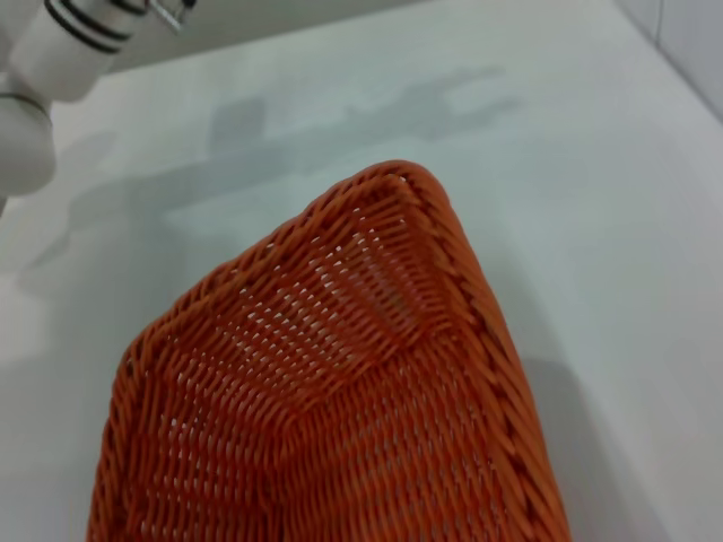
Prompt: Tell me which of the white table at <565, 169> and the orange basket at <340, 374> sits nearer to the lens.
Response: orange basket

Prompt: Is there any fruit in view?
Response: No, there isn't any.

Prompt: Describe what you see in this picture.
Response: An orange-red woven basket sits on a white surface, with part of a white robot arm at the upper left and its shadow falling behind the basket.

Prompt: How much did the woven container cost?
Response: I can't tell its price from the photo.

